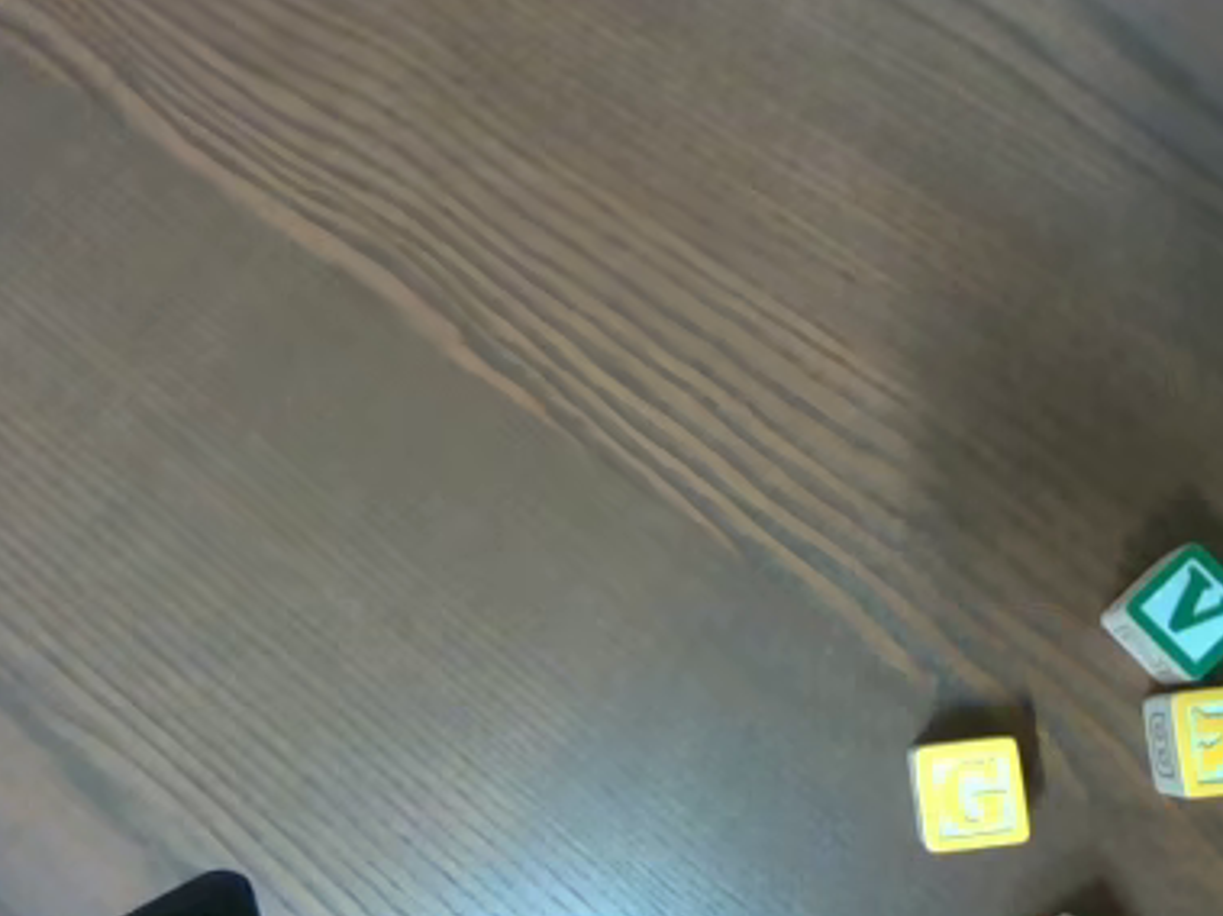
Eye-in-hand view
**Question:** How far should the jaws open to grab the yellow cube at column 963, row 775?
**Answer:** 0.03 metres

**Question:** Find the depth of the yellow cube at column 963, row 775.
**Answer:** 0.31 metres

